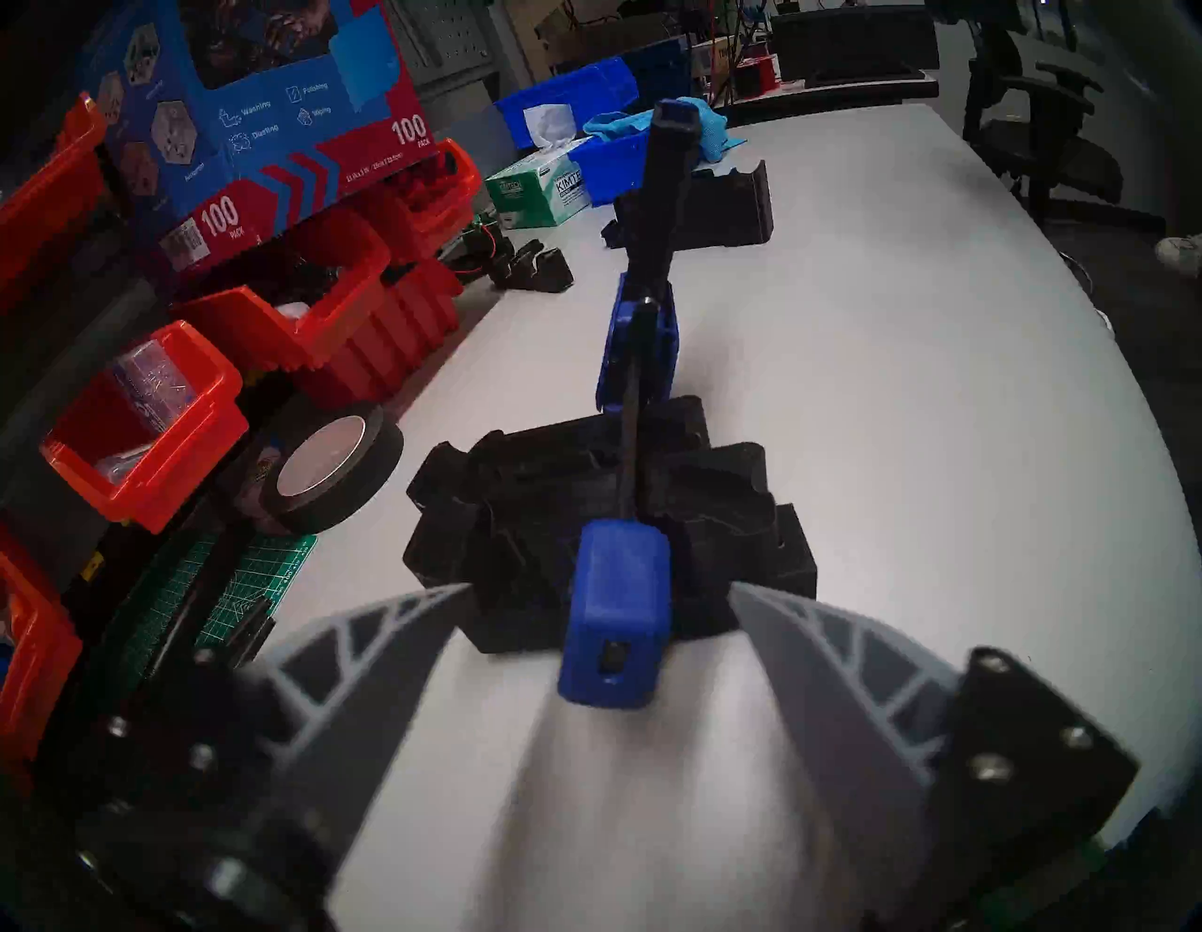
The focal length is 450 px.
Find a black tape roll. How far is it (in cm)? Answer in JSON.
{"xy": [331, 474], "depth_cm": 29.2}
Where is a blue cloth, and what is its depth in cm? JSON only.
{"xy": [607, 124], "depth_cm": 55.9}
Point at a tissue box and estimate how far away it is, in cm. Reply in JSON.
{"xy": [248, 111], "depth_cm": 18.8}
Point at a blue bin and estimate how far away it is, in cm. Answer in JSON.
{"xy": [598, 89], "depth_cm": 55.2}
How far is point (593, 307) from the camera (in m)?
0.38
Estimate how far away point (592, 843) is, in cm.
13.2
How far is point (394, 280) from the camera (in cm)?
36.9
